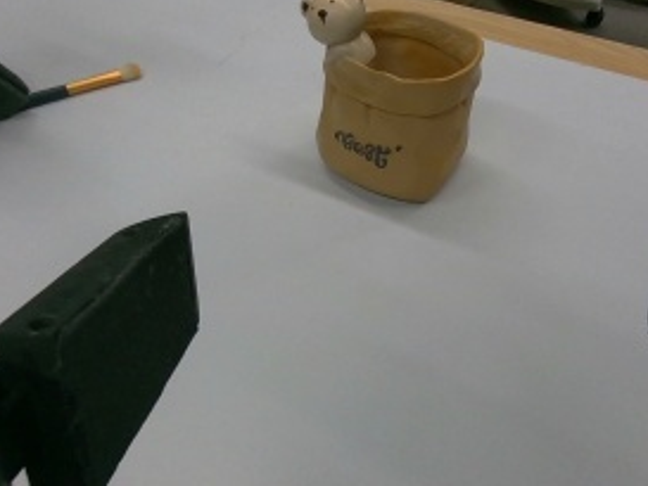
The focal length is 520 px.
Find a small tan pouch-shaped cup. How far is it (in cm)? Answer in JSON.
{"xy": [397, 103], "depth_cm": 23.4}
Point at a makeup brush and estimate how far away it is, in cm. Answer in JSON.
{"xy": [119, 77], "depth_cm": 35.9}
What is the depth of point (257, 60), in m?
0.385
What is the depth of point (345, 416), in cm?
19.5
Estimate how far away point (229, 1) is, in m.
0.461
